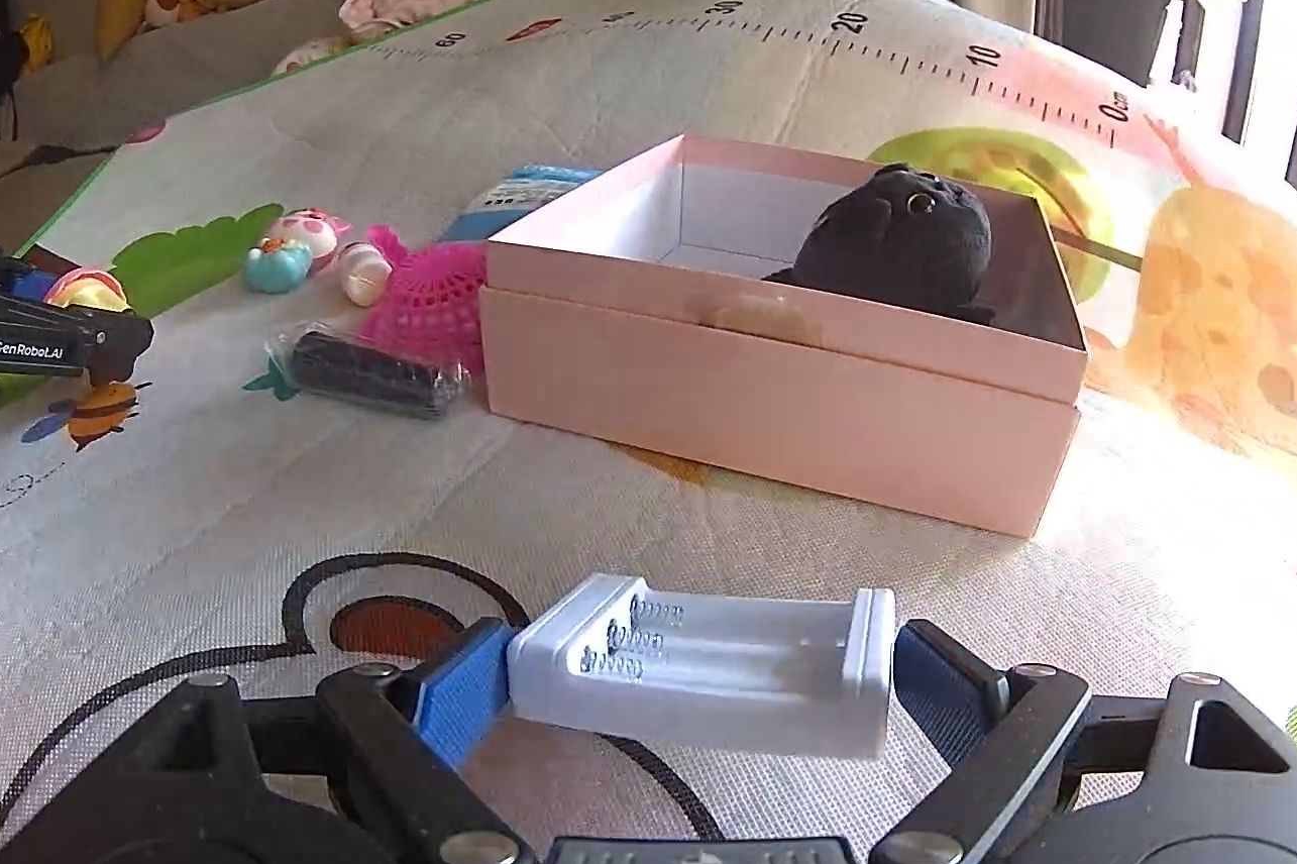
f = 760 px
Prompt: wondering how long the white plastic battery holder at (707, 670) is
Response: 6 centimetres.

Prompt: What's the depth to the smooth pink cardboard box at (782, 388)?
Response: That's 23 centimetres.

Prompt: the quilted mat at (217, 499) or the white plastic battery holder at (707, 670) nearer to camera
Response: The white plastic battery holder is closer.

